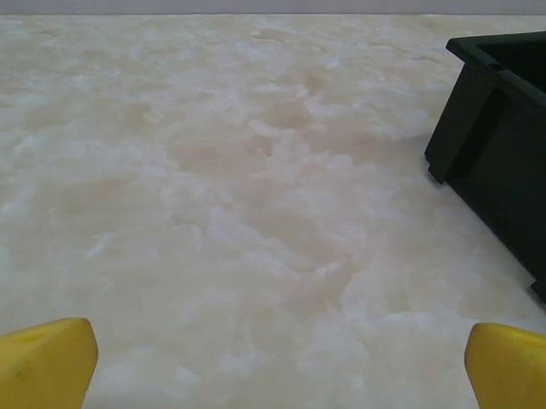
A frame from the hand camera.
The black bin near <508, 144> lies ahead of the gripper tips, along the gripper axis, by 11.7 cm.
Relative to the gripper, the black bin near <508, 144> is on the right.
